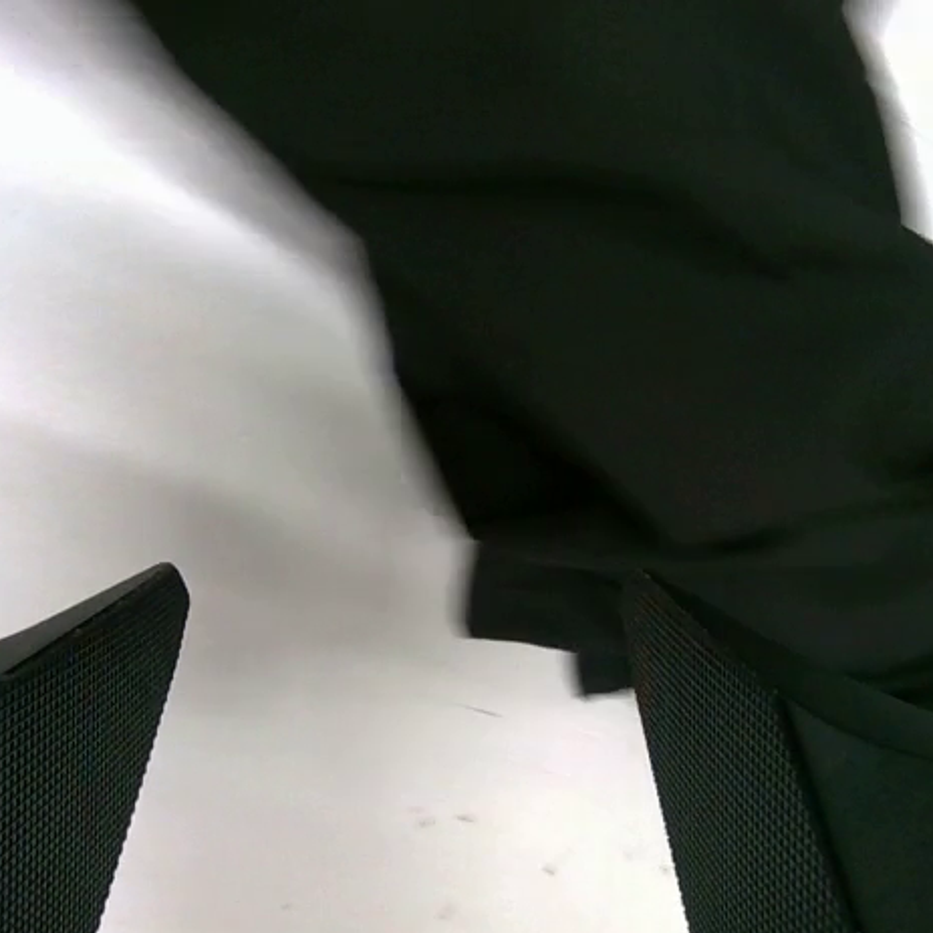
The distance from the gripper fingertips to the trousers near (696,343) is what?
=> around 0.120 m
